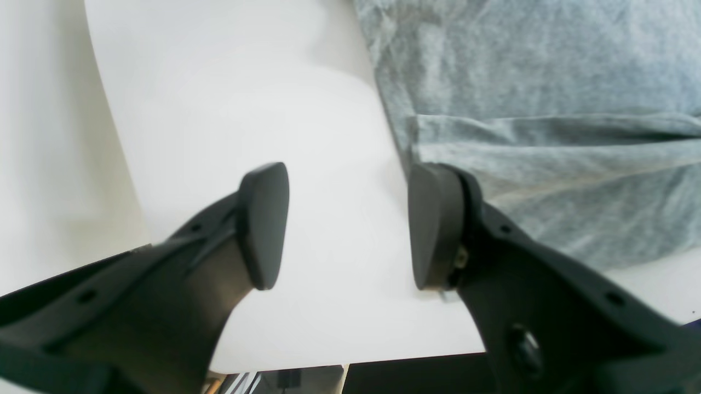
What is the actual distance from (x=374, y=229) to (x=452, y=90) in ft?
0.429

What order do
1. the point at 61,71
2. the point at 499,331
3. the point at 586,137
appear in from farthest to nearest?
the point at 61,71 → the point at 586,137 → the point at 499,331

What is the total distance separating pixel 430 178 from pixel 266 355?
29.5 centimetres

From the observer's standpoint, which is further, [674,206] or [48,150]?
[48,150]

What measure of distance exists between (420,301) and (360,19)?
24.3cm

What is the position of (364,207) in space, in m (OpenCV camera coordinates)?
(0.007, 0.006, 0.264)

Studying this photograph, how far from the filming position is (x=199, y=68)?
27.6 cm

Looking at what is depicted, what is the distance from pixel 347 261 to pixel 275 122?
14.3 cm

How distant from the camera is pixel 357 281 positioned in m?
0.276

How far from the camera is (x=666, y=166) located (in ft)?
0.718

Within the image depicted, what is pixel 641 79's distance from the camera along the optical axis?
203mm

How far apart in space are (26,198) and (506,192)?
579 millimetres

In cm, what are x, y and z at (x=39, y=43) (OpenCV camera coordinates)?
(-42.4, -21.0, 38.7)

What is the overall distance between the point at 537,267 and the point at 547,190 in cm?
19.5

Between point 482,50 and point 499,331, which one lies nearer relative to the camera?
point 499,331

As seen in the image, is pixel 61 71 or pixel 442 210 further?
pixel 61 71

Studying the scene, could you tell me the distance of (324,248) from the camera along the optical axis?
0.914 feet

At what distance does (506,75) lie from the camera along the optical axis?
0.723ft

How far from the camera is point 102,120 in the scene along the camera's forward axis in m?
0.387

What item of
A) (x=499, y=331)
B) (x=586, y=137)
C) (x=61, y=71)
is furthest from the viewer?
(x=61, y=71)

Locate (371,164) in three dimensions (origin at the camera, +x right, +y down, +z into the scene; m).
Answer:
(0.013, -0.030, 0.257)

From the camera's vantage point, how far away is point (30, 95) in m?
0.384

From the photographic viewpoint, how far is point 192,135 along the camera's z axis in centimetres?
28.6
